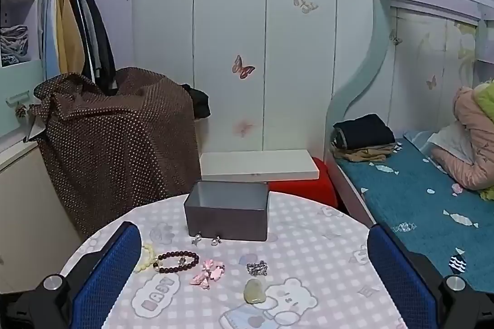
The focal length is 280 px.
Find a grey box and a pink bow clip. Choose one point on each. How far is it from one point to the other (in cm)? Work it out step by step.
Grey box: at (224, 209), depth ≈ 45.1 cm
Pink bow clip: at (212, 271), depth ≈ 40.3 cm
Offset across the image ≈ 9.1 cm
Depth offset = 45.1 − 40.3 = 4.8 cm
Straight-line distance = √(offset across the image² + depth offset²) = √(9.1² + 4.8²) = 10.3 cm
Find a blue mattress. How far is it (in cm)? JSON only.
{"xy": [403, 203], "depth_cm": 101.5}
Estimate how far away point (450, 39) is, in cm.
141.7
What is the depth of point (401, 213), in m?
0.958
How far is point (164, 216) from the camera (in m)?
0.539
